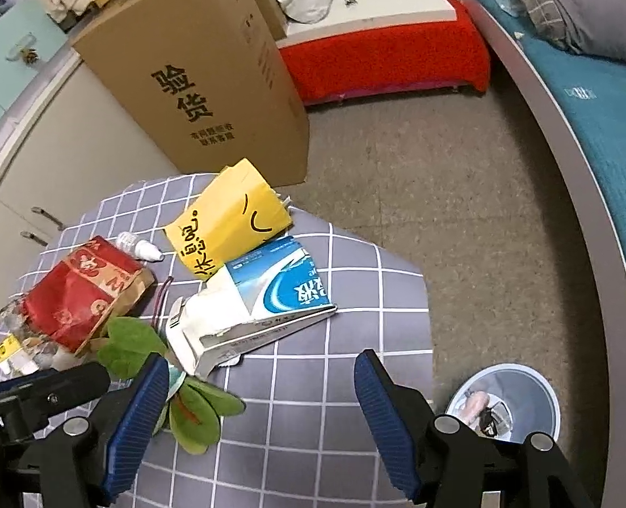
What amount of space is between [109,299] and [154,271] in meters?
0.060

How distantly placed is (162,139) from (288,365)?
3.558ft

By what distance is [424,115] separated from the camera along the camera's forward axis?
49.94 inches

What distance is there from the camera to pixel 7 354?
277mm

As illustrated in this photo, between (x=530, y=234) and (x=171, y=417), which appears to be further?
(x=530, y=234)

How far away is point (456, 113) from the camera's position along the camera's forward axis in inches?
48.51

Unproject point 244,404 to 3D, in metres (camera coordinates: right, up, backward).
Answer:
(-0.047, -0.110, -0.235)

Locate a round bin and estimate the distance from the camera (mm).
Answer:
(506,409), 716 mm

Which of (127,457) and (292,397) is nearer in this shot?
(127,457)

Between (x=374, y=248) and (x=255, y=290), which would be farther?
(x=374, y=248)

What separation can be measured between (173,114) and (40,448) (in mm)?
1111

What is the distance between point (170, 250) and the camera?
32.7 centimetres

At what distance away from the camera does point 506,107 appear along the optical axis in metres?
1.181

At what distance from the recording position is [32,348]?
0.248 meters

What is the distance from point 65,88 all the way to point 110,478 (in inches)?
41.34

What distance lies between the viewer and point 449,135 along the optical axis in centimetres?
119.2

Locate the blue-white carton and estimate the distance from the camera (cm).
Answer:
[260, 298], 24.1 cm

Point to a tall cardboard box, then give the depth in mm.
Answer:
(203, 71), 844 mm

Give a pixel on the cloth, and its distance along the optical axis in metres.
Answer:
[288, 485], 0.198 metres

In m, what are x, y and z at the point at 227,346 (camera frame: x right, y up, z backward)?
(-0.057, -0.063, -0.228)

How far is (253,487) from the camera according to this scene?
0.663 ft
